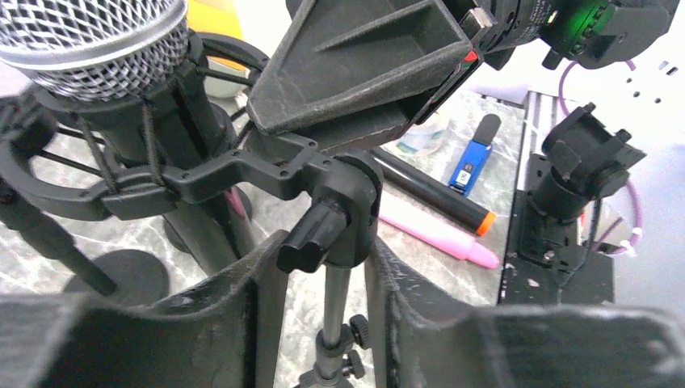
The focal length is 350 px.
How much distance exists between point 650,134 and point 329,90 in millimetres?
400

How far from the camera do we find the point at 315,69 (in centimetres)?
11.4

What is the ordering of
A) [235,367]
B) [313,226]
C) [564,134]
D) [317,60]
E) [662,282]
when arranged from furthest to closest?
[662,282]
[564,134]
[317,60]
[313,226]
[235,367]

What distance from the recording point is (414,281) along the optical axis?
9.1 cm

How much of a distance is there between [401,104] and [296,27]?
0.06m

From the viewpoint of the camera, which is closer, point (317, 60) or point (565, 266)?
point (317, 60)

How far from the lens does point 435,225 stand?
42.6cm

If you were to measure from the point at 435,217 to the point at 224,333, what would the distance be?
1.398 feet

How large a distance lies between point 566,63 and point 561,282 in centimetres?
42.4

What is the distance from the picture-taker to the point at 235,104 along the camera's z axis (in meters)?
0.59

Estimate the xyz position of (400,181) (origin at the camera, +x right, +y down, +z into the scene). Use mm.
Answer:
(80, -20, 477)

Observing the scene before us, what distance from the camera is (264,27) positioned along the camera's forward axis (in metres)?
0.50

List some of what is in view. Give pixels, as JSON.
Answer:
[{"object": "thin pole", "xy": [334, 315]}]

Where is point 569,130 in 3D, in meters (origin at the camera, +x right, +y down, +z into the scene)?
(0.254, -0.073, 0.385)

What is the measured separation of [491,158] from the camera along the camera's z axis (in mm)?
548

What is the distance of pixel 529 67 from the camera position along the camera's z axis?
64.4 cm

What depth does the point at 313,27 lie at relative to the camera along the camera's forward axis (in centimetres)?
11.8

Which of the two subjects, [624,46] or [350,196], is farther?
[624,46]
